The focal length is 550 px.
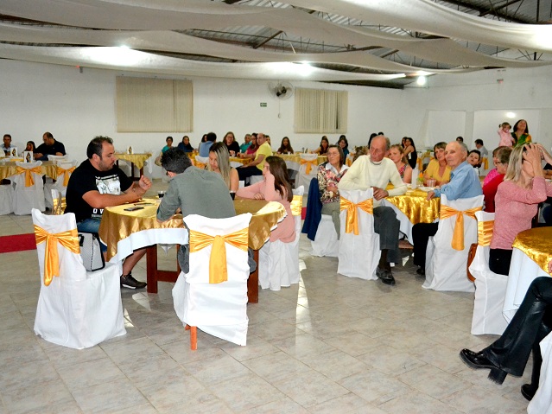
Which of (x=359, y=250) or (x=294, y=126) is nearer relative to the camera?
(x=359, y=250)

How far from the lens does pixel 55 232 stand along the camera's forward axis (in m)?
3.28

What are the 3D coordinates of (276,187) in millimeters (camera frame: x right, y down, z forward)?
(7, -159, 4562)

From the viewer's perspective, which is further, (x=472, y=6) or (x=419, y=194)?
(x=472, y=6)

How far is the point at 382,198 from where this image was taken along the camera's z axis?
16.7 feet

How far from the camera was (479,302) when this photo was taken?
11.9ft

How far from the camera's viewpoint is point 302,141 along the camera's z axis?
58.0ft

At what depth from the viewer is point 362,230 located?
16.4 ft

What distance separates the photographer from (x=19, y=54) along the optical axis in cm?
911

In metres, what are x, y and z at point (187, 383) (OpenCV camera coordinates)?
(-0.48, 0.96, 2.97)

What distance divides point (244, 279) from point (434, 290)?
2.03m

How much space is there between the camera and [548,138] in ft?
49.5

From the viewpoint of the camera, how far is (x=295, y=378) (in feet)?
10.00

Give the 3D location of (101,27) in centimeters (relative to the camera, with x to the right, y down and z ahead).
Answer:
(-211, -217, 661)

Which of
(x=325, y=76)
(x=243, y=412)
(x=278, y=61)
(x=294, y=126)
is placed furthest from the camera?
(x=294, y=126)

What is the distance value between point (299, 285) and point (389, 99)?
16079 millimetres

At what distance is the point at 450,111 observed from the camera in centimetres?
1770

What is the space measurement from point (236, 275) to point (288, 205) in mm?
1355

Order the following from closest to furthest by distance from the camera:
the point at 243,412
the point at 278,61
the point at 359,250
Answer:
the point at 243,412
the point at 359,250
the point at 278,61

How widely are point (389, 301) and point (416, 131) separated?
16.3 metres

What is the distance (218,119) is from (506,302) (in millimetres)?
13298

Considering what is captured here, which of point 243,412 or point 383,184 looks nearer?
point 243,412

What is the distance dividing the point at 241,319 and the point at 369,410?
1.08 m
